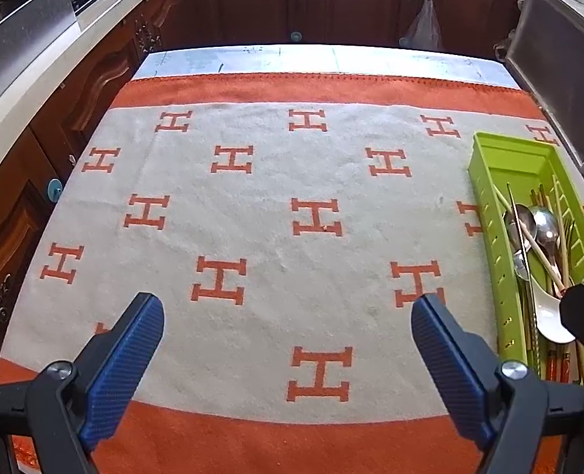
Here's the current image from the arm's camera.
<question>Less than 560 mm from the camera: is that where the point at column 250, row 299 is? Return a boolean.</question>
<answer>true</answer>
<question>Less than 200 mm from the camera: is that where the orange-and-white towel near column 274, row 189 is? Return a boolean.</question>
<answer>false</answer>
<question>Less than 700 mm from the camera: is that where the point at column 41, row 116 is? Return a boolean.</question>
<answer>true</answer>
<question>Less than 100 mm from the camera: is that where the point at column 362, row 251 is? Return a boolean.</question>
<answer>false</answer>
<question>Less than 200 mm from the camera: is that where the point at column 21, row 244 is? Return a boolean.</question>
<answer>false</answer>
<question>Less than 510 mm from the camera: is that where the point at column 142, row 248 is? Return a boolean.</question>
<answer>true</answer>
